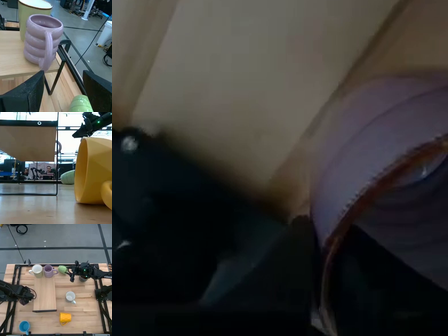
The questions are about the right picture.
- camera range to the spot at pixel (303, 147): 221 mm
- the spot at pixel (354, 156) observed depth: 99 mm
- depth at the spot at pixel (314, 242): 88 mm
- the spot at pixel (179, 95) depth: 224 mm
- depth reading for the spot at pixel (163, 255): 193 mm
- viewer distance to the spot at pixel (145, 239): 218 mm
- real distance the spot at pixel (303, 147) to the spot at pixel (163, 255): 98 mm
